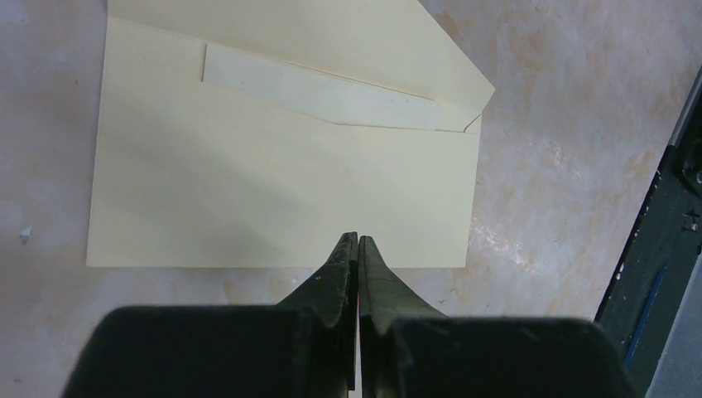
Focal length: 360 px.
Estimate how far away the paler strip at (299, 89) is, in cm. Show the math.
Actual span ≈ 14.2 cm
Opposite edges: (205, 65), (437, 125)
Span in the image = sqrt((437 - 205)^2 + (125 - 65)^2) = 240 px
Distance from the camera = focal length * actual span / span in the image = 360 * 14.2 / 240 = 21.3 cm
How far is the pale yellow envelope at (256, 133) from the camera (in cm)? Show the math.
Actual span ≈ 22.2 cm
Opposite edges: (97, 133), (479, 134)
Span in the image = sqrt((479 - 97)^2 + (134 - 133)^2) = 382 px
Distance from the camera = focal length * actual span / span in the image = 360 * 22.2 / 382 = 20.9 cm
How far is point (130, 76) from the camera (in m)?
0.160
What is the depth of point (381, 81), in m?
0.215
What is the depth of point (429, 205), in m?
0.238
